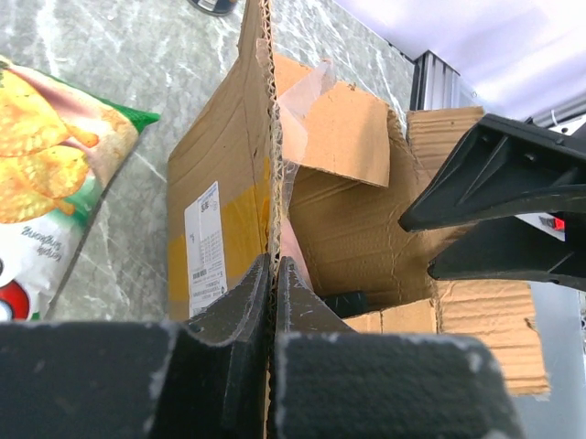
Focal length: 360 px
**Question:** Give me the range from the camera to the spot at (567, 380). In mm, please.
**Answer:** 660 millimetres

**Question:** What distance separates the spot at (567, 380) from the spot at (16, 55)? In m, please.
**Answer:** 0.949 metres

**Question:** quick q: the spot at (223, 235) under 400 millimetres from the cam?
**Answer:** yes

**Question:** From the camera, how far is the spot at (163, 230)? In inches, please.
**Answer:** 14.1 inches

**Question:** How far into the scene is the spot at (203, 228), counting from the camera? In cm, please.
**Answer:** 24.5 centimetres

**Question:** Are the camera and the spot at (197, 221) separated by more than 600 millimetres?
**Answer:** no

